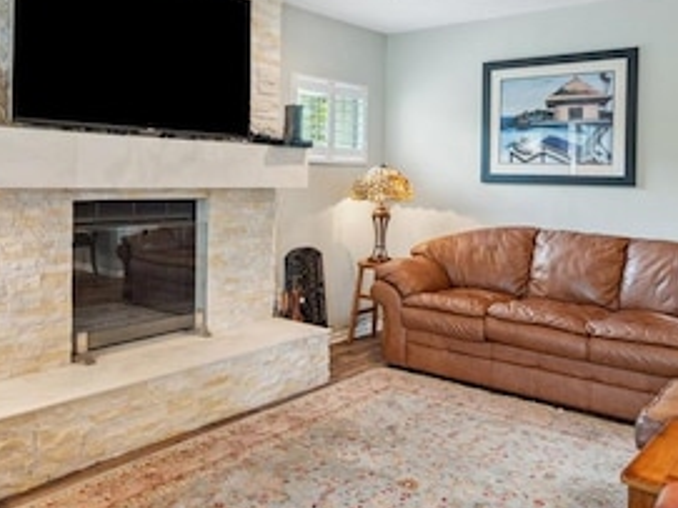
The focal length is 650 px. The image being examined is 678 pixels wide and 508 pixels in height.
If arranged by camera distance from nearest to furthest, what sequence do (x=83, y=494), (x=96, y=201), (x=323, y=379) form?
(x=83, y=494) → (x=96, y=201) → (x=323, y=379)

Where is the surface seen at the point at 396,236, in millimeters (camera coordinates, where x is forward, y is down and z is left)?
(5574, -180, -452)

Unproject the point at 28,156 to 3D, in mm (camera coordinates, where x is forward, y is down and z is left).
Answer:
(2749, -437, 1379)

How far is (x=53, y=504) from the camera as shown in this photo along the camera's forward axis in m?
2.55

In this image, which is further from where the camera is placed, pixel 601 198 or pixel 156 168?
pixel 601 198

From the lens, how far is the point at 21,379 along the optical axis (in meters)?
2.98

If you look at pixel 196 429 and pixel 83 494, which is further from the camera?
pixel 196 429

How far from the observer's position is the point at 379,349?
195 inches

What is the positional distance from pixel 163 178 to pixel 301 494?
1.66m

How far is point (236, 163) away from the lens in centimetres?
375

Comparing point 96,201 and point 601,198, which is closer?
point 96,201

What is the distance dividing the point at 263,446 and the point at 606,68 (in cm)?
334

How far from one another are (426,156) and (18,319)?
11.2ft

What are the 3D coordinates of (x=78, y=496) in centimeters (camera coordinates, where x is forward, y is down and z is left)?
(261, 93, 103)

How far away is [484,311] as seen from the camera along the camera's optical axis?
410 cm

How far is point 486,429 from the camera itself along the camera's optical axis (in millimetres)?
3480

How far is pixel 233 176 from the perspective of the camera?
375 cm

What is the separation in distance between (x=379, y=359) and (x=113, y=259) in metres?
2.02

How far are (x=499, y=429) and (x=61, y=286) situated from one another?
229 centimetres

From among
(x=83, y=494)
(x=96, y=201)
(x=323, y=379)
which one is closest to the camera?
(x=83, y=494)

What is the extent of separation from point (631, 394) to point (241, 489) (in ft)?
7.04

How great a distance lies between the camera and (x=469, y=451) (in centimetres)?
319

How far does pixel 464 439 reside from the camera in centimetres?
333
